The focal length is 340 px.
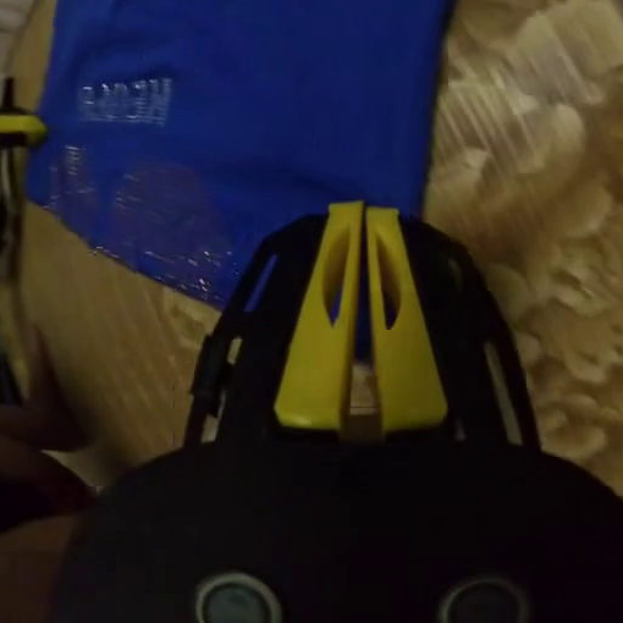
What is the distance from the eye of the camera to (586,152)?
13.6cm

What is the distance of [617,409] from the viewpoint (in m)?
0.17

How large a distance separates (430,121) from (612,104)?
0.370 ft

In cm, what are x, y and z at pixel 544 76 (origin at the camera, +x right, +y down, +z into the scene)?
(13.1, -12.8, 13.3)

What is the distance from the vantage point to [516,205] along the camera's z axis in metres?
0.17

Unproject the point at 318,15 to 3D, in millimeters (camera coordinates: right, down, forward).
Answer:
(-3, -194, 173)

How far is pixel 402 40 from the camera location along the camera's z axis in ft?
0.53

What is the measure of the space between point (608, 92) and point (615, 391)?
187 mm

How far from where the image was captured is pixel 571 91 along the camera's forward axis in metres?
0.13

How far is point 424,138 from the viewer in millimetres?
180

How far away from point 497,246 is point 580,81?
0.369ft

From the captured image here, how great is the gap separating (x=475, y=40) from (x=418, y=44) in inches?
1.43

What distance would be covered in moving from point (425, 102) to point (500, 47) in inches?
2.31

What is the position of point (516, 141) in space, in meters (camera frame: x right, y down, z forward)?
(0.116, -0.093, 0.155)

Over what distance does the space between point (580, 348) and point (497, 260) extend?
0.259 ft

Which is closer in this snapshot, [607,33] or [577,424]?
[607,33]

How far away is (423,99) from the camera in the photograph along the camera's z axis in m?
0.17

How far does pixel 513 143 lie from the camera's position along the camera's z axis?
0.512 ft

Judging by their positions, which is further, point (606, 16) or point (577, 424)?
point (577, 424)

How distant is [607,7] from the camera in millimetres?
95
